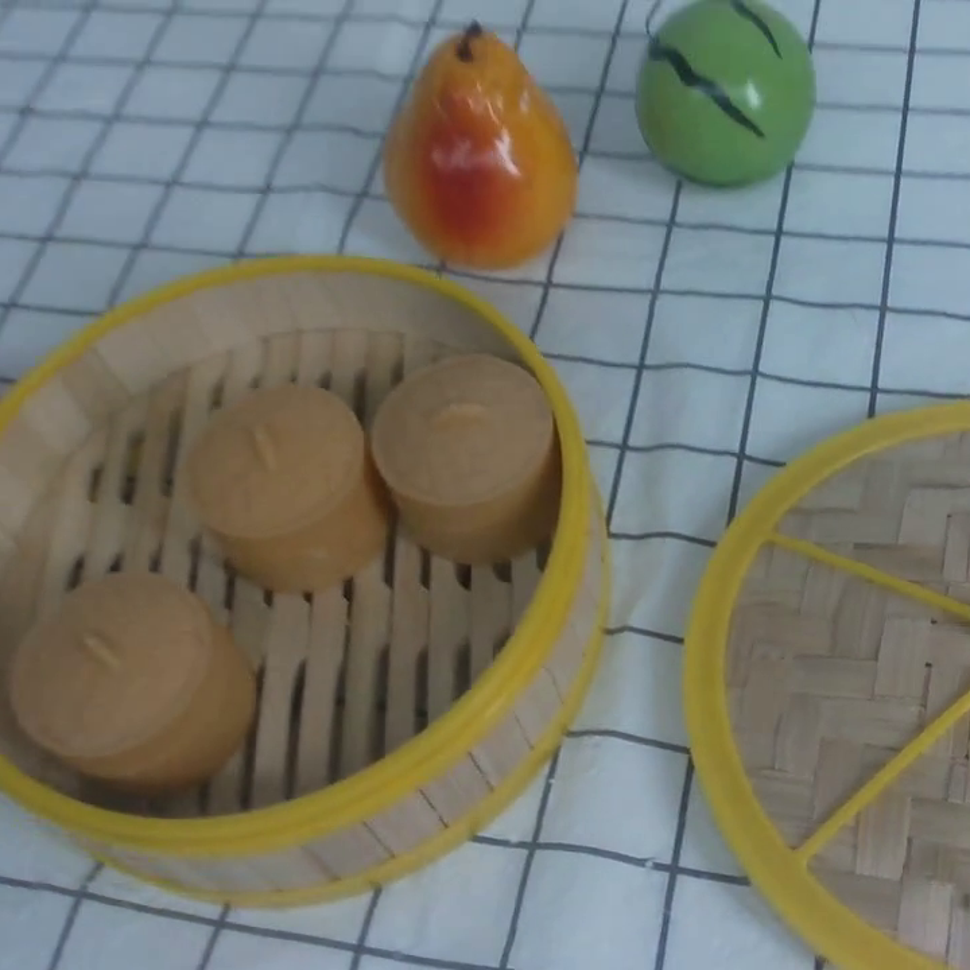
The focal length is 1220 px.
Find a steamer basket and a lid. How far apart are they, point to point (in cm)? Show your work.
Steamer basket: pixel (427, 664), depth ≈ 40.9 cm
Lid: pixel (278, 453), depth ≈ 41.5 cm
Offset in the image plane ≈ 8.8 cm
Depth offset = 41.5 - 40.9 = 0.6 cm
Total distance = sqrt(offset in the image plane^2 + depth offset^2) = sqrt(8.8^2 + 0.6^2) = 8.8 cm
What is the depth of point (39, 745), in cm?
39.6
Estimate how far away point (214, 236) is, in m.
0.59
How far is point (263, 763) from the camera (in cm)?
39.8
